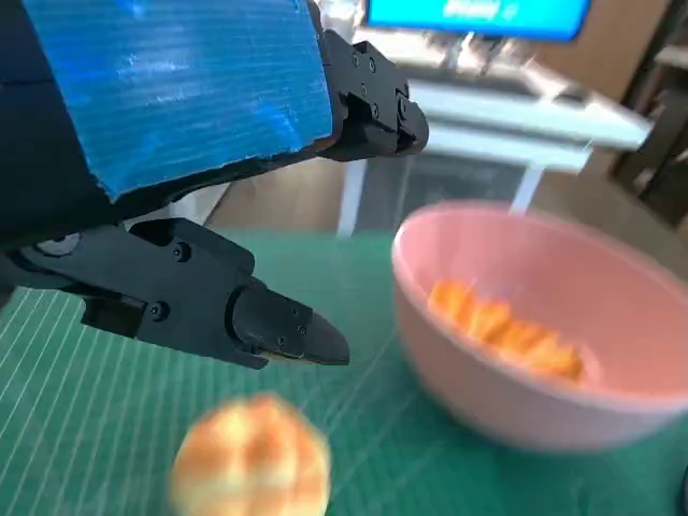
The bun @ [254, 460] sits 184 mm from the camera.
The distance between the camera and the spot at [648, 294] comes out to 289 mm.
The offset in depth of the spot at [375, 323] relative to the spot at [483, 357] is 140 mm.
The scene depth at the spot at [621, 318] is 298 mm.
